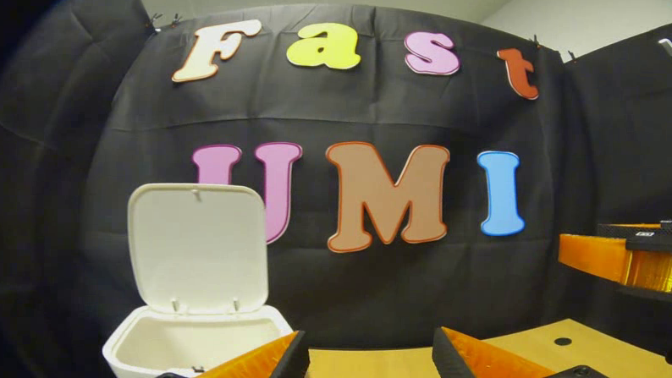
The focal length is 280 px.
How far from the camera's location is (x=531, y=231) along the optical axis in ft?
2.002

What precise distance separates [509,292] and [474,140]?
51.3 centimetres

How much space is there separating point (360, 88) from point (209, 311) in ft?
2.276

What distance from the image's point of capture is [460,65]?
70.4cm

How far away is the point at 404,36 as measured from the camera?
73.7cm

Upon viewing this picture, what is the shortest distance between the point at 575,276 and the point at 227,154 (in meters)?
1.115

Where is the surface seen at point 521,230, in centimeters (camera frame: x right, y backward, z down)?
(52.3, -61.6, 12.8)

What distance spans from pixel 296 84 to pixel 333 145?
0.785ft

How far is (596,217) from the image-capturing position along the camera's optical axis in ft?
1.759

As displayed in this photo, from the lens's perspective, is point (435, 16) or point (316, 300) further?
point (435, 16)

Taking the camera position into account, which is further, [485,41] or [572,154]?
[485,41]

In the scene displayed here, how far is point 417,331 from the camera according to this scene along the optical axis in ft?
2.043

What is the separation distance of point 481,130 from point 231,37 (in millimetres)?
882

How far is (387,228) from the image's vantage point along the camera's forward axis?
0.649 meters

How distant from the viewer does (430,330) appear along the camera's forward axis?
24.42 inches

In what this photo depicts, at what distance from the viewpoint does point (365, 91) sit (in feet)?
2.310

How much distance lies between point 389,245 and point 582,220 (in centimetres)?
63.9

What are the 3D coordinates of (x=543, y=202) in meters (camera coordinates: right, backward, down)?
(0.607, -0.613, 0.036)

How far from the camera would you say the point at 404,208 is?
655 mm

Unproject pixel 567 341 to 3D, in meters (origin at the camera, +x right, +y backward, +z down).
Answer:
(0.571, -0.369, 0.433)
